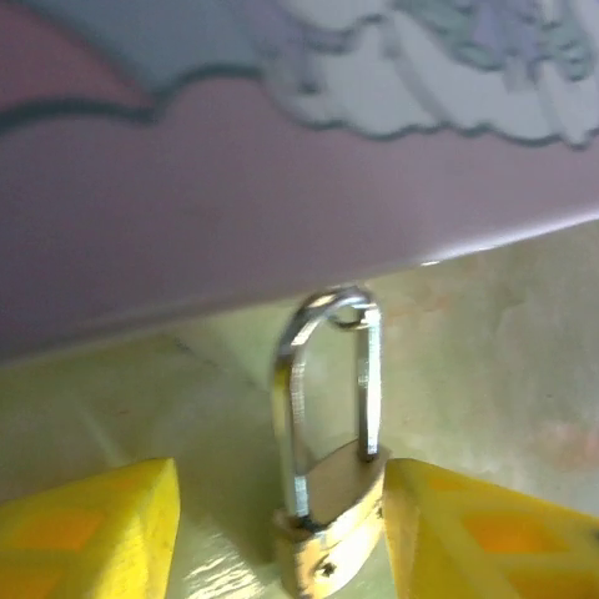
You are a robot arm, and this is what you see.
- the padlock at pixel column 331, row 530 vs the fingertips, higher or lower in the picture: lower
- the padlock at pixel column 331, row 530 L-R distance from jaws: right by 0.010 meters
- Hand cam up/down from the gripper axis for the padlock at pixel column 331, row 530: down
